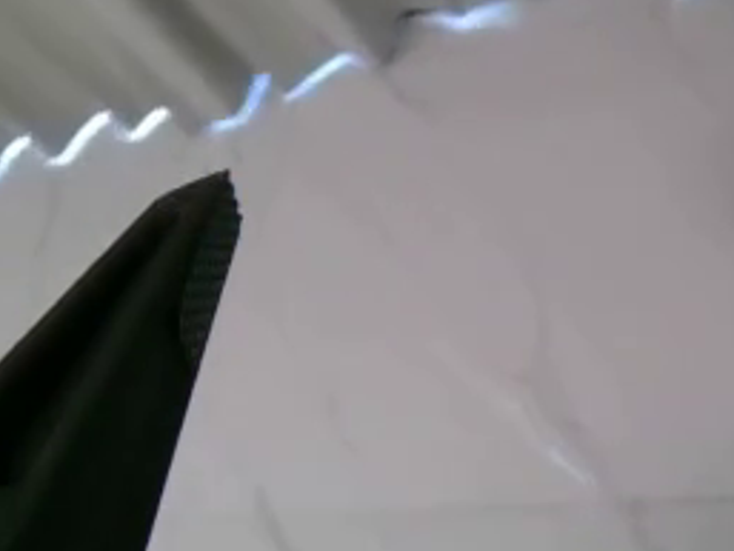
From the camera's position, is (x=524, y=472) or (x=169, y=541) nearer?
(x=524, y=472)

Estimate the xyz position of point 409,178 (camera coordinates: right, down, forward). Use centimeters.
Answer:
(7.1, -15.2, 146.1)

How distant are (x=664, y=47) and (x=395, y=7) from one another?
1.702 feet

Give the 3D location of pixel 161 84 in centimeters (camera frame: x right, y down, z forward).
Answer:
(-36.7, -35.1, 175.6)

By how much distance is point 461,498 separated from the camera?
3.733 ft

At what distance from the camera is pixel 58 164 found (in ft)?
6.494

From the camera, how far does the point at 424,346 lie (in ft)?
4.204

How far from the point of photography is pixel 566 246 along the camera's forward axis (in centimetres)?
124.4

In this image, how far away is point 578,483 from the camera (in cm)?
107.0

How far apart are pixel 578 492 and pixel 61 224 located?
3.942ft

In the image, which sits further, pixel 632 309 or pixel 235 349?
pixel 235 349

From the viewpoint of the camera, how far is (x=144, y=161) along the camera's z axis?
1842 millimetres

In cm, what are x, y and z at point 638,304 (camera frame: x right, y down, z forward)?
(34.4, 3.8, 114.1)

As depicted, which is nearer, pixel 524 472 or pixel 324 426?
pixel 524 472

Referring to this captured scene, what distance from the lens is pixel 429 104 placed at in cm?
152.8

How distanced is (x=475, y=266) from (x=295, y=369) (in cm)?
30.2

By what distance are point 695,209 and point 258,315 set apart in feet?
2.240

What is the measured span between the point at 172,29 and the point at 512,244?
2.404 ft

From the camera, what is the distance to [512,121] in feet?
4.643

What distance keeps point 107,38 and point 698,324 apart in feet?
3.809

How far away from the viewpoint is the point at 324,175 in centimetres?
156.6
